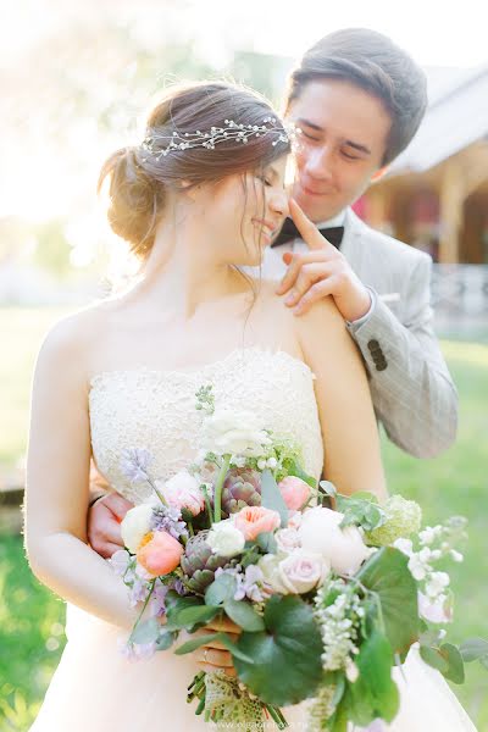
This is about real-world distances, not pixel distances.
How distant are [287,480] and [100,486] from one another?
37.4 inches

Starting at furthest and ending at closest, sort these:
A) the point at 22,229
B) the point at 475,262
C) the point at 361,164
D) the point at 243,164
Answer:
1. the point at 475,262
2. the point at 22,229
3. the point at 361,164
4. the point at 243,164

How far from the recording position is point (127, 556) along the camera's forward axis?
7.27 feet

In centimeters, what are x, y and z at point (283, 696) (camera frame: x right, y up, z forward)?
(7, -61, 187)

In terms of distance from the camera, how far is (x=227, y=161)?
104 inches

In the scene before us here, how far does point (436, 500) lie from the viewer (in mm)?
8180

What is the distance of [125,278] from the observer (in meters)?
3.16

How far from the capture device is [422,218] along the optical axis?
24156 mm

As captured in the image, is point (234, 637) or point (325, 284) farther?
point (325, 284)

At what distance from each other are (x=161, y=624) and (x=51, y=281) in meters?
34.8

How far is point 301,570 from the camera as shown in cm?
191

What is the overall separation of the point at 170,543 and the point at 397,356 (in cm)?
118

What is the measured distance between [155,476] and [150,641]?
696 mm

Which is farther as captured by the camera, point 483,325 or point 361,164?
point 483,325

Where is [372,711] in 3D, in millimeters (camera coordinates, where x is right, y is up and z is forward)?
(238, -641, 1865)

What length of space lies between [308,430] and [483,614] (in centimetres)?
349

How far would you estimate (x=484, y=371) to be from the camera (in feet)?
49.1

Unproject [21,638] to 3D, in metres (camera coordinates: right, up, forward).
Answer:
(-1.18, -1.44, 5.33)

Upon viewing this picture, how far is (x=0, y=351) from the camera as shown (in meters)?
20.5

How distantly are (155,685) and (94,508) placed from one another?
507 mm

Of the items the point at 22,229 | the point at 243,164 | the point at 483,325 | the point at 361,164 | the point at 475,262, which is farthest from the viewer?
the point at 475,262

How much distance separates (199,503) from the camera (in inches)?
84.0
